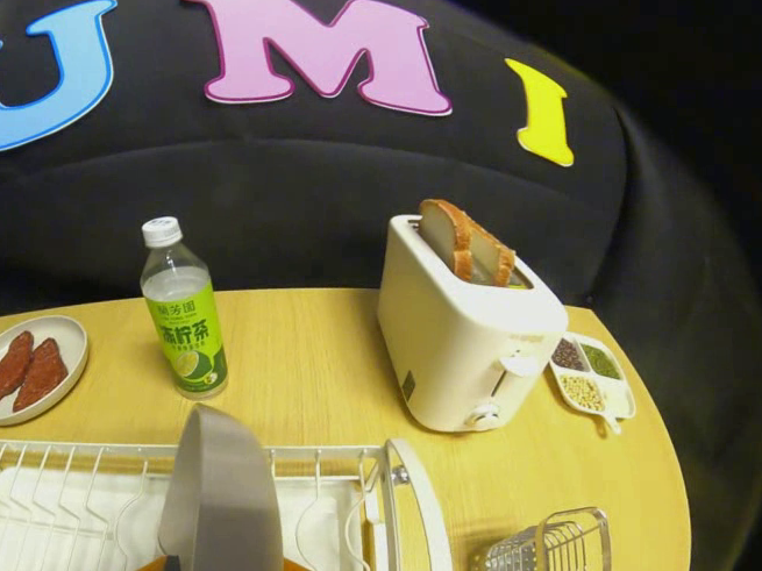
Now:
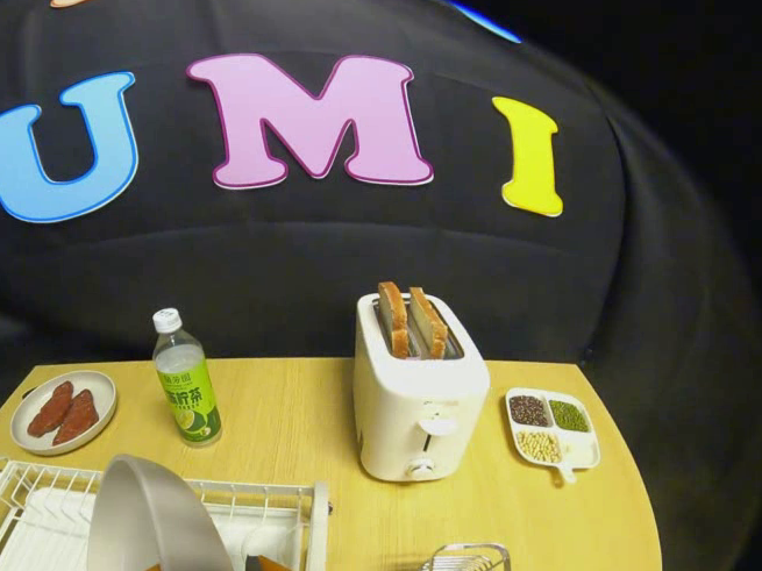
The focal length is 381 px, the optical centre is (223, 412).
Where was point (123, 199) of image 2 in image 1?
[92, 117]
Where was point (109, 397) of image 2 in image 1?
[79, 345]
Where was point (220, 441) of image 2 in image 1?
[228, 389]
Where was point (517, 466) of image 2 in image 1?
[564, 415]
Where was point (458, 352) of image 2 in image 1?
[523, 282]
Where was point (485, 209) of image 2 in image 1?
[502, 149]
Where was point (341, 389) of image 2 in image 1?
[365, 323]
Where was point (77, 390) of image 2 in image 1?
[38, 340]
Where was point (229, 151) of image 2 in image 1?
[225, 66]
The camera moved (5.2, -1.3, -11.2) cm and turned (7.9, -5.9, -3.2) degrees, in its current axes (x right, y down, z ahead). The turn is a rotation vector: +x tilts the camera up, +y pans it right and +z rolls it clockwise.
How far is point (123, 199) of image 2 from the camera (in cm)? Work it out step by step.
In image 1: (92, 117)
Lens distortion: too large to triangulate
Depth by eye ≈ 51.0 cm
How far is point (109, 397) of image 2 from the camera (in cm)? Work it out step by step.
In image 1: (79, 345)
Lens distortion: too large to triangulate
Depth by eye ≈ 61.3 cm
